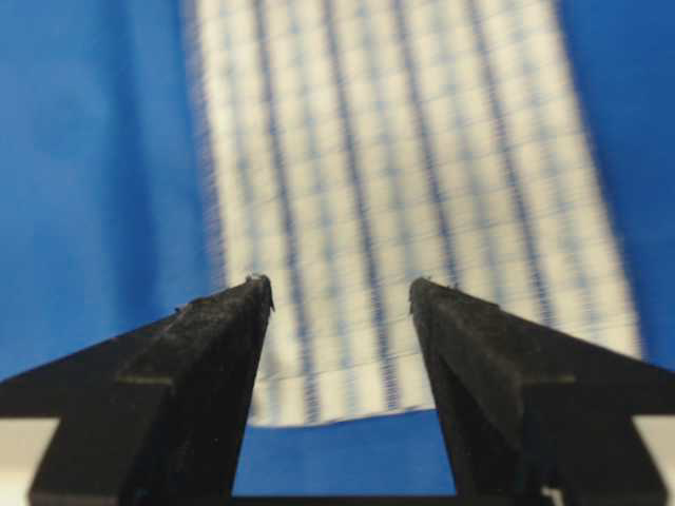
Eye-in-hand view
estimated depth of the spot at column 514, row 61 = 24.2 centimetres
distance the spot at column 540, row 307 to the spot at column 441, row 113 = 7.6 centimetres
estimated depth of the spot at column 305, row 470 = 22.5 centimetres
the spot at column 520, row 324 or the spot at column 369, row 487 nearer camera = The spot at column 520, row 324
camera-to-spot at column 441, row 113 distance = 24.2 centimetres
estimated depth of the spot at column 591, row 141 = 23.3 centimetres
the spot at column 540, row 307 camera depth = 22.4 centimetres
